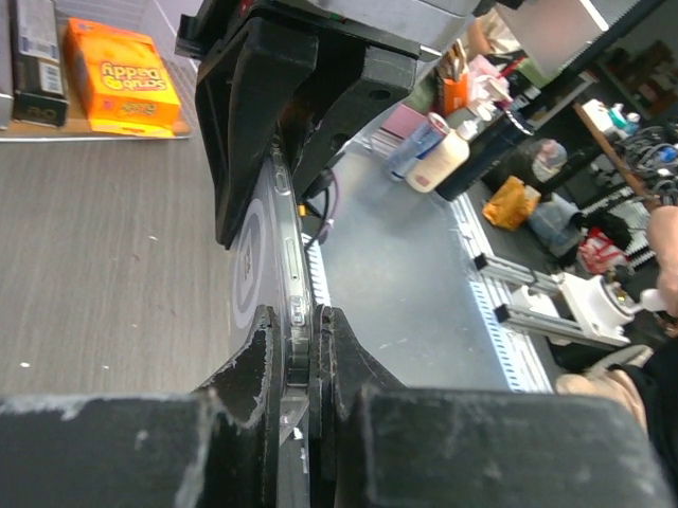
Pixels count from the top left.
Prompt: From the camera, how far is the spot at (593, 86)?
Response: It's roughly 350.6 centimetres from the lens.

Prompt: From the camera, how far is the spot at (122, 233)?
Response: It's roughly 48.0 centimetres from the lens.

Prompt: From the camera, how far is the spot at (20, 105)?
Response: It's roughly 44.5 centimetres from the lens.

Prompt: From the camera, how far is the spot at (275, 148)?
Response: It's roughly 19.8 centimetres from the lens.

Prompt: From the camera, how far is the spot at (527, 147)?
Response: It's roughly 335.9 centimetres from the lens.

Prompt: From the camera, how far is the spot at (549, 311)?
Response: It's roughly 97.6 centimetres from the lens.

